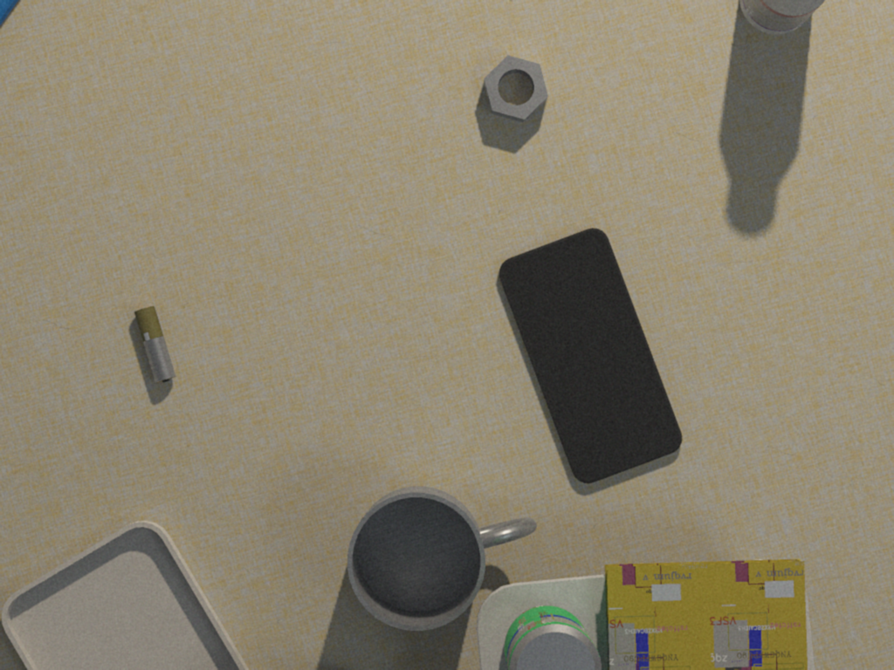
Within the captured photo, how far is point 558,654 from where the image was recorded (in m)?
1.386

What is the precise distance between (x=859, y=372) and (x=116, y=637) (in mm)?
529

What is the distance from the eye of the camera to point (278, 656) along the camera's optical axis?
162.8 centimetres

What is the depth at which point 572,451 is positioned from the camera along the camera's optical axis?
5.325ft

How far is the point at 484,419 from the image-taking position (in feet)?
5.354

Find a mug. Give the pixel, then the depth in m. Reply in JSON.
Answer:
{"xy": [422, 557], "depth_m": 1.626}

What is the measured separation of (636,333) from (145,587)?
37.1cm

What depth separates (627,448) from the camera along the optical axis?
162.3 cm

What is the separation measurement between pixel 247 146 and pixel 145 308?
13.0 centimetres

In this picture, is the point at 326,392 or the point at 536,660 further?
the point at 326,392

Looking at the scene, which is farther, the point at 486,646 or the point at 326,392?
the point at 326,392

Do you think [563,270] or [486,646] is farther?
[563,270]

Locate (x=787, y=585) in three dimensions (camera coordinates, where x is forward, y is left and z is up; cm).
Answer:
(149.9, -21.1, -15.5)

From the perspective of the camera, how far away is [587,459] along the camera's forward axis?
5.325 feet

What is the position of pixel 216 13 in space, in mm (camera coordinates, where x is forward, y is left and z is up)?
(1639, 156, 217)

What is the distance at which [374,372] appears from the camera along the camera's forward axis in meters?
1.633

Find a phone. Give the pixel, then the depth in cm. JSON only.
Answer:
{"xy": [590, 355], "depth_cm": 162.5}

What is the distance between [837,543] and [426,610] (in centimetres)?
28.0

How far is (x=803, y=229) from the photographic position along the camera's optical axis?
1635 millimetres
